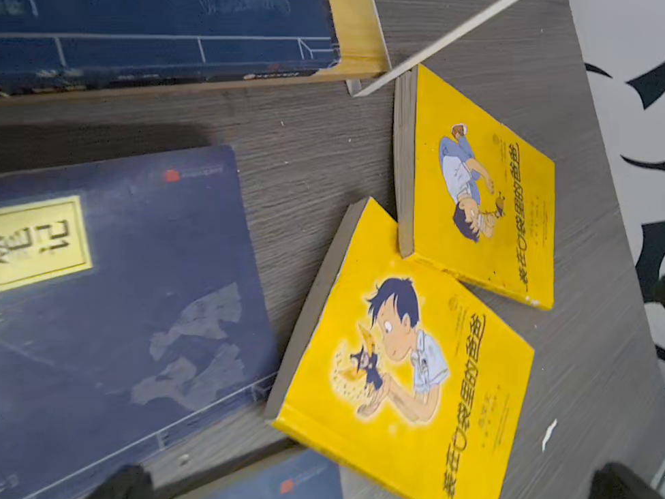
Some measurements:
Suppose the camera sits at the origin with axes x forward, y left, z up. Where, in cm, is the yellow cartoon book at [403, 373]?
(30.0, -2.3, -8.7)
